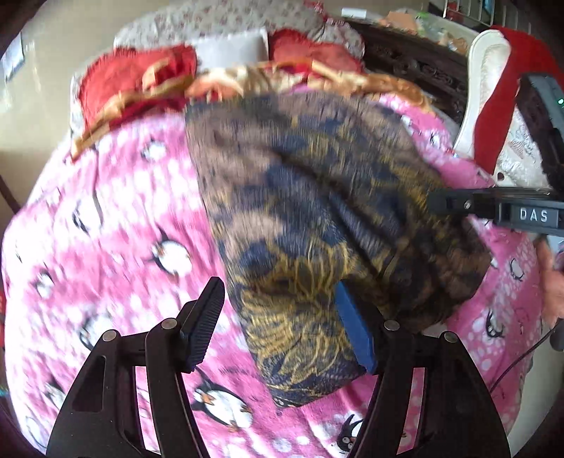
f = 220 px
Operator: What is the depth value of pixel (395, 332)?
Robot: 6.5 centimeters
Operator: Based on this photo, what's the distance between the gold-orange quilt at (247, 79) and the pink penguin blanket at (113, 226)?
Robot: 24.4 centimeters
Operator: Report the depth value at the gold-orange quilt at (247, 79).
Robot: 24.2 centimeters
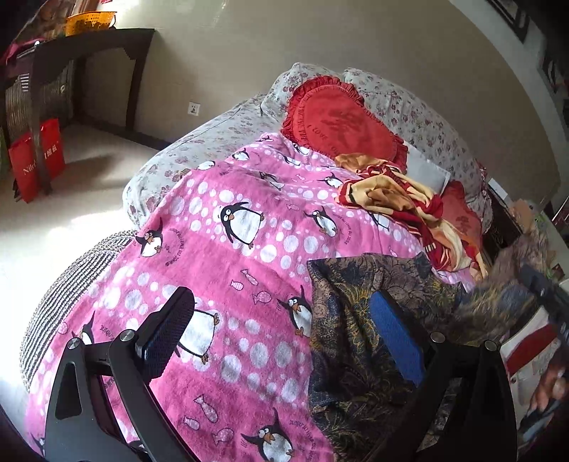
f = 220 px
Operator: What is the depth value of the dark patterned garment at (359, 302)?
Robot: 22.2 centimeters
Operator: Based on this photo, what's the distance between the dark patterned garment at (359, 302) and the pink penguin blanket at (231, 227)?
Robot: 16.9 centimeters
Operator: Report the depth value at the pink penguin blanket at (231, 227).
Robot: 25.1 centimeters
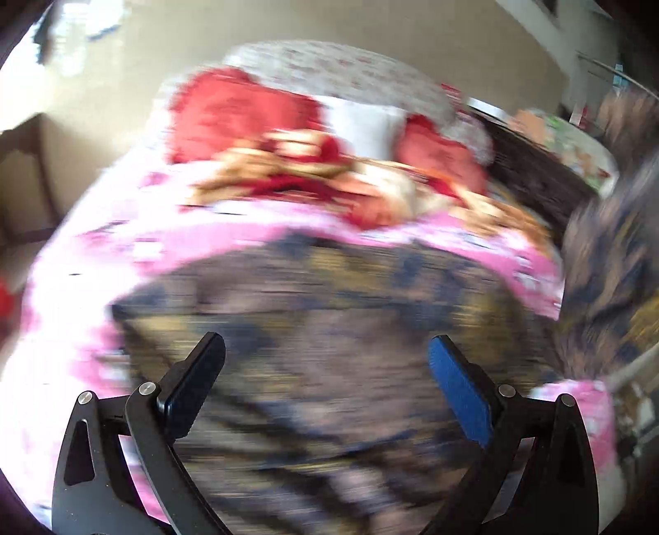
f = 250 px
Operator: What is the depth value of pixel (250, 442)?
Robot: 14.7 centimeters
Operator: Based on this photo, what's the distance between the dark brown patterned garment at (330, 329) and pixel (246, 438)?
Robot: 11.5 centimeters
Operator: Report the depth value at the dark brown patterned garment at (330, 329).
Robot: 21.3 centimeters
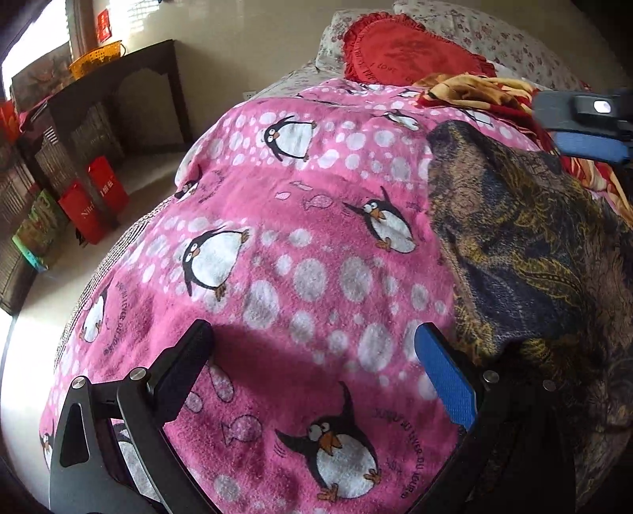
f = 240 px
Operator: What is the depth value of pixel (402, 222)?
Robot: 15.5 centimeters
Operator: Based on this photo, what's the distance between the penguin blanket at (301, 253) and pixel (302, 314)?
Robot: 3.3 centimeters
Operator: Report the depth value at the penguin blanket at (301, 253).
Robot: 13.1 centimeters
